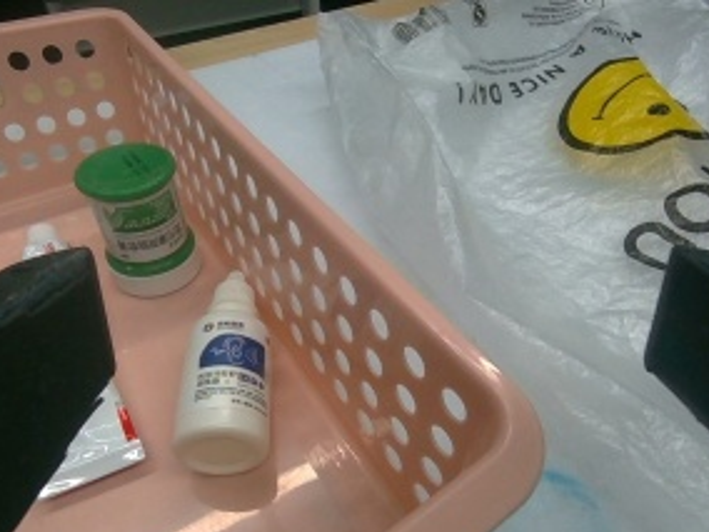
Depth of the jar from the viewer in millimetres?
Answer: roughly 214 millimeters
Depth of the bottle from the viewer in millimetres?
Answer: roughly 174 millimeters
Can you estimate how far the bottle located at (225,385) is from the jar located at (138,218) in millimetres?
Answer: roughly 84 millimeters
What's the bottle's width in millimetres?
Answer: roughly 28 millimeters
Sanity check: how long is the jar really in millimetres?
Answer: roughly 65 millimeters
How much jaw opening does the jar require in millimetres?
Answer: roughly 33 millimeters
